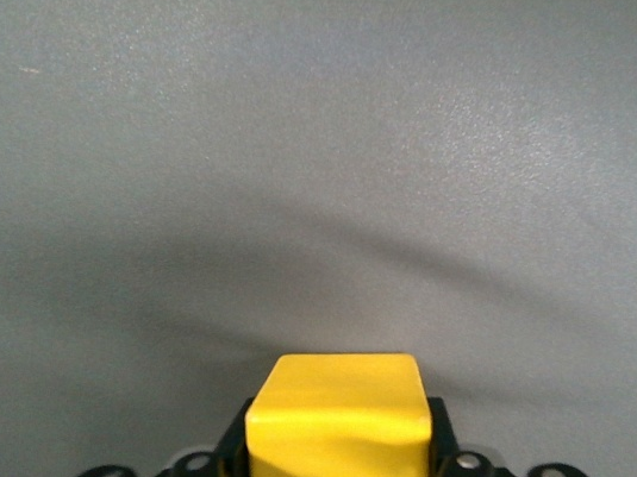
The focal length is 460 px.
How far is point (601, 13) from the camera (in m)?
0.161
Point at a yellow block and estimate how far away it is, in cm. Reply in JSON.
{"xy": [339, 422], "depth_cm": 12.2}
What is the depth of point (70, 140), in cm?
15.9
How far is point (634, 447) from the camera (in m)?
0.181
